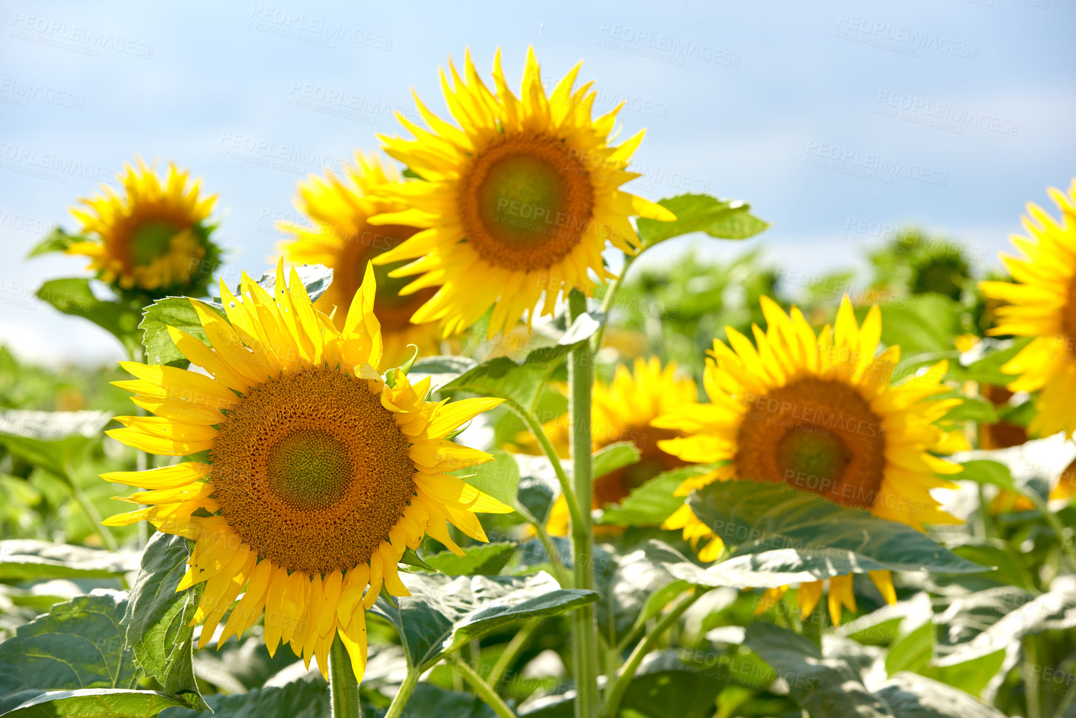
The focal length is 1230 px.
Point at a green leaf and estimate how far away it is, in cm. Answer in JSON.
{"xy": [812, 533], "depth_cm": 83.7}
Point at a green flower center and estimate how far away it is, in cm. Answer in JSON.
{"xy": [309, 469], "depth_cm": 69.7}
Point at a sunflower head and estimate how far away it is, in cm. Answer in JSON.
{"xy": [296, 466], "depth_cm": 69.7}
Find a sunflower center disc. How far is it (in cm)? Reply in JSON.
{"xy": [311, 472], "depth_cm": 69.8}
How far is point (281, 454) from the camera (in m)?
0.70
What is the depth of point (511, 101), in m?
0.86
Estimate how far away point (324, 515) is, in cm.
70.4
